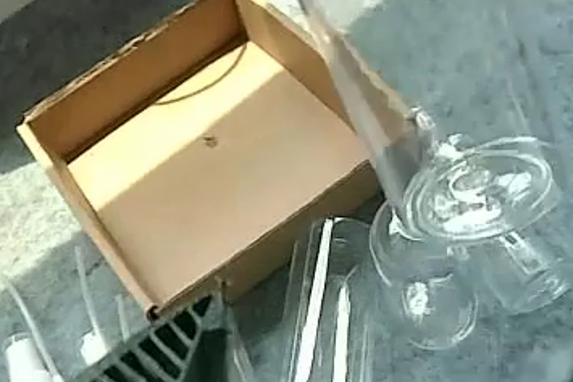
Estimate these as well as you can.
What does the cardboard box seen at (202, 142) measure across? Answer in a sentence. My estimate is 151 millimetres.
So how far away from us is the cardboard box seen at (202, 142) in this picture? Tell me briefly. About 401 millimetres from the camera.
